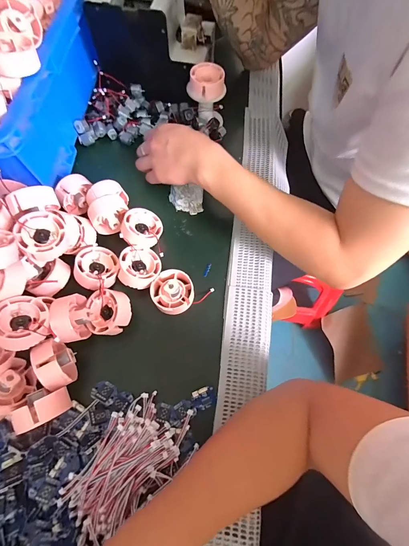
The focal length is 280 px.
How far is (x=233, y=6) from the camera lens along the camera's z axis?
45.0 centimetres

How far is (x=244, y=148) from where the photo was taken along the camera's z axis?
0.489m

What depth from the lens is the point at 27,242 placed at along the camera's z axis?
31.9cm

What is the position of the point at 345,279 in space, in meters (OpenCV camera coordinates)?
(0.171, 0.008, 0.339)

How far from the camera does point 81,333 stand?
1.107ft

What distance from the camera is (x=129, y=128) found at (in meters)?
0.488

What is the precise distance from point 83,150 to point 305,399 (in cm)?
50.9

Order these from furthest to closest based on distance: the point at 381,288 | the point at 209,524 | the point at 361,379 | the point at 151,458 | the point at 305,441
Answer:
the point at 381,288 → the point at 361,379 → the point at 151,458 → the point at 305,441 → the point at 209,524

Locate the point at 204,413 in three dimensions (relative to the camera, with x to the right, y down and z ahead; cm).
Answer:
(0.0, 16.0, 31.9)

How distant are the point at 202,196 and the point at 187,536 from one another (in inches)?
15.63

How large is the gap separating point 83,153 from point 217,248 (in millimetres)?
303

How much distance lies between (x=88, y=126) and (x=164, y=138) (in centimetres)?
17.5

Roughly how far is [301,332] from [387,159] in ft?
2.795

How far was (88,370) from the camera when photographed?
1.176 feet

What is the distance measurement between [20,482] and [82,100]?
543 mm

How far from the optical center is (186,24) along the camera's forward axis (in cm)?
46.5

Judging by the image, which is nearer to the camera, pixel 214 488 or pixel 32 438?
pixel 214 488

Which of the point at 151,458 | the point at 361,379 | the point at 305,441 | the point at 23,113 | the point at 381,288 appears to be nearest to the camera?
the point at 305,441

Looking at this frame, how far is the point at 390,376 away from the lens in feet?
3.319

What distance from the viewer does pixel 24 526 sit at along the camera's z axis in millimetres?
269

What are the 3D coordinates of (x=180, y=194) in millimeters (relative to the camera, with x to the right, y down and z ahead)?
(-38, -124, 444)

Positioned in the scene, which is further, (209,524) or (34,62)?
(34,62)
